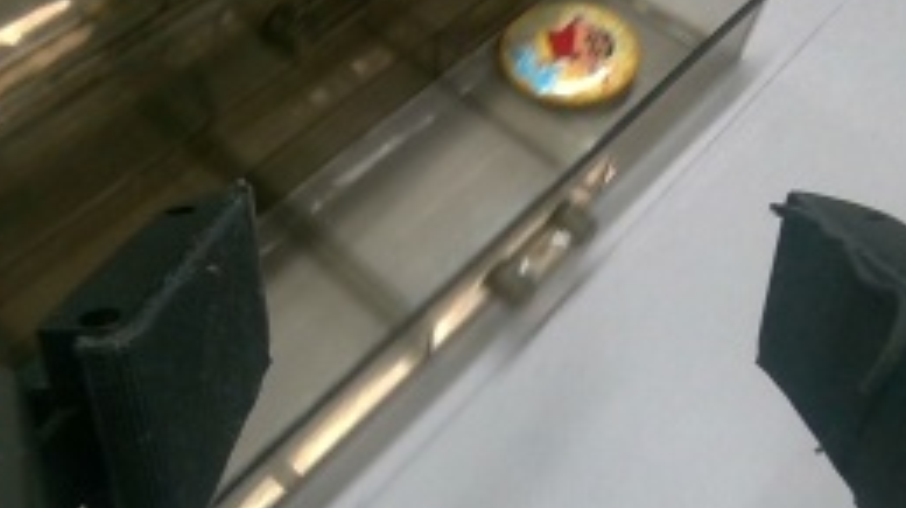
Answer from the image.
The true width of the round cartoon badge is 43 mm.
